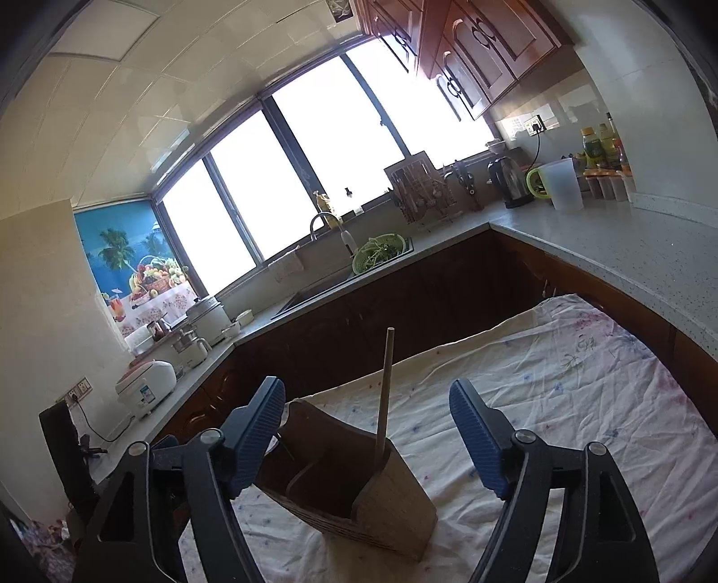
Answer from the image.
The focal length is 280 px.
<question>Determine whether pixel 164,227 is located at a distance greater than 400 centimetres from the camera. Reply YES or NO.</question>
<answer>NO</answer>
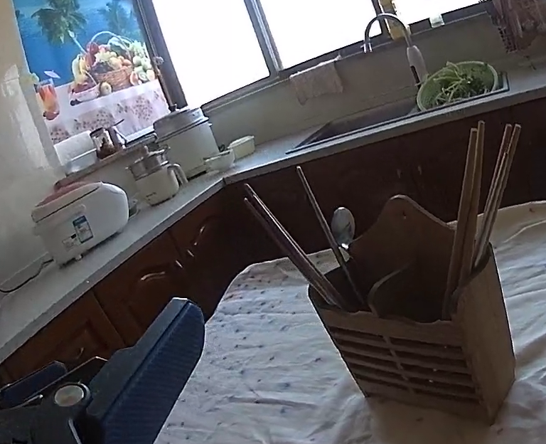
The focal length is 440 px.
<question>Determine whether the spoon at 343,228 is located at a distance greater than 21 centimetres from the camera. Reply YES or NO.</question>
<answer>YES</answer>
